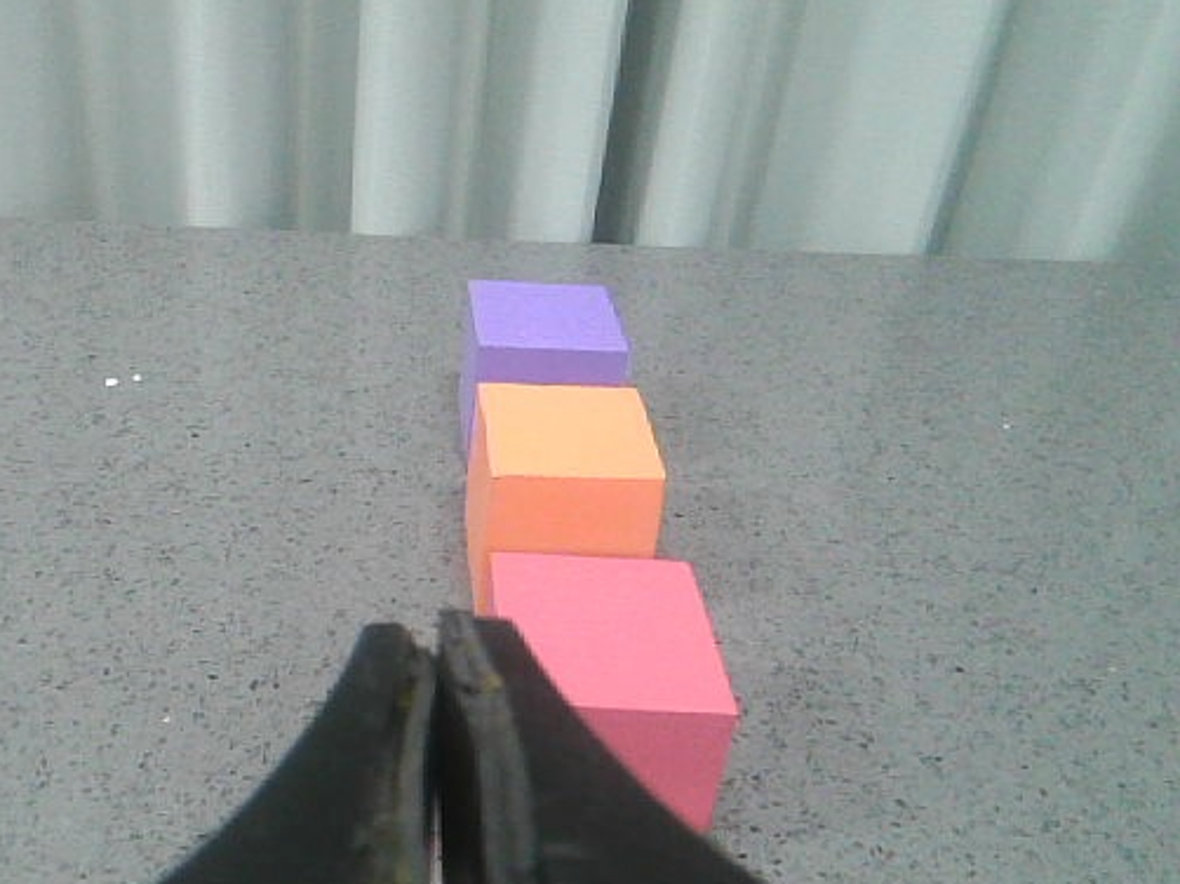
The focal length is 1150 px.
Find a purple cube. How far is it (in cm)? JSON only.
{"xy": [532, 332], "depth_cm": 46.3}
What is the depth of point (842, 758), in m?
0.363
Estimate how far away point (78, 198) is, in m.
0.693
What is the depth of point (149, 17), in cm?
63.2
